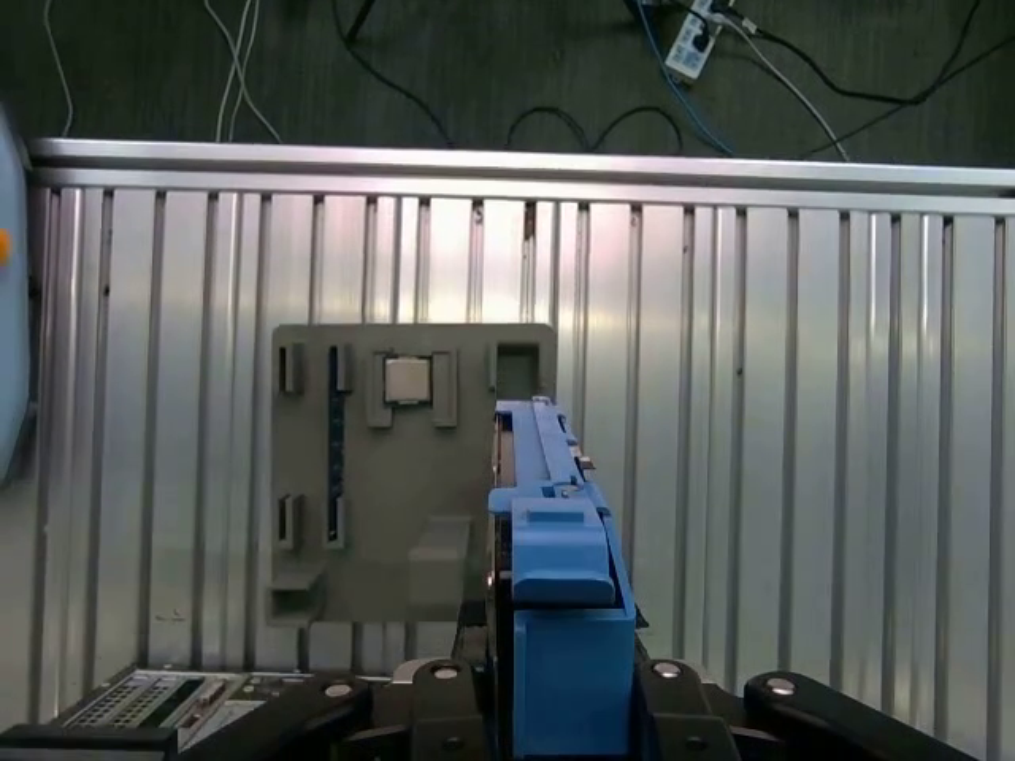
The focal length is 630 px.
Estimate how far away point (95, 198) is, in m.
0.472
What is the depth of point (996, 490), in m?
0.471
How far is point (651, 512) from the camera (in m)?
0.470
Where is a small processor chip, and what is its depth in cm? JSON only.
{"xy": [408, 378], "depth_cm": 45.4}
